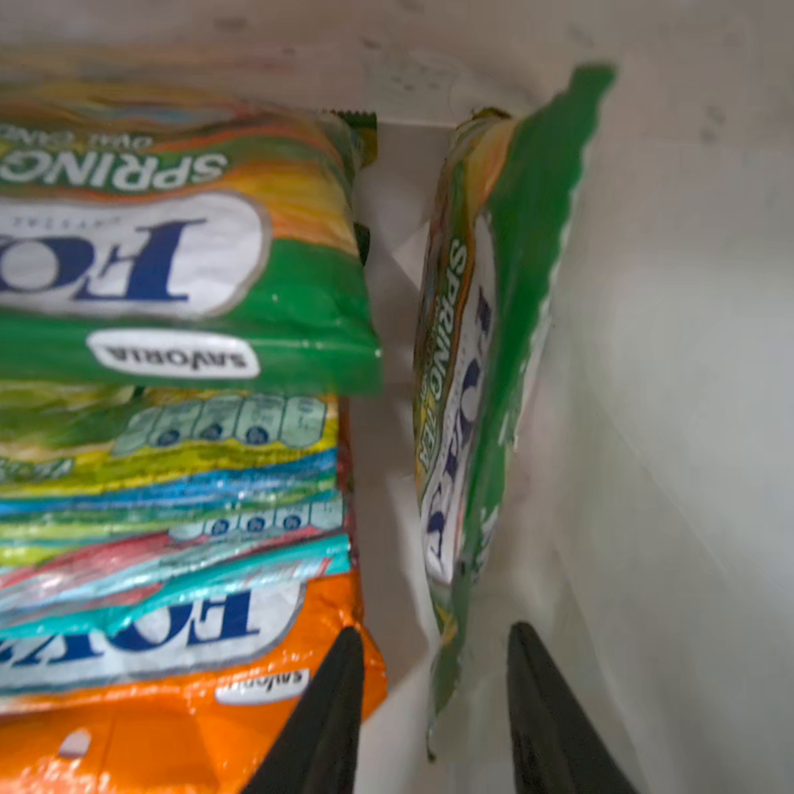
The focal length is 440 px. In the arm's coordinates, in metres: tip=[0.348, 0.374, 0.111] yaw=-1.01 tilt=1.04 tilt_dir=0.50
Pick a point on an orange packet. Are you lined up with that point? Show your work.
Orange packet: at (99, 749)
Spot straight below the gripper: (407, 671)
Error right in the image: about -0.074 m
Error up in the image: about -0.018 m
Image right, in the arm's axes = (cos(yaw), sin(yaw)) = (cos(-1.01), sin(-1.01)) = (0.532, -0.847)
Image up, in the arm's axes = (-sin(yaw), cos(yaw)) = (0.847, 0.532)
Move = error right * image right + error up * image up = -0.074 * (0.532, -0.847) + (-0.018) * (0.847, 0.532) = (-0.055, 0.053) m
Goal = tip + move = (0.348, 0.374) + (-0.055, 0.053) = (0.293, 0.427) m
Length of the move = sqrt((-0.055)^2 + 0.053^2) = 0.076 m
Lined up (within 0.02 m)? 0.076 >= 0.02, so no
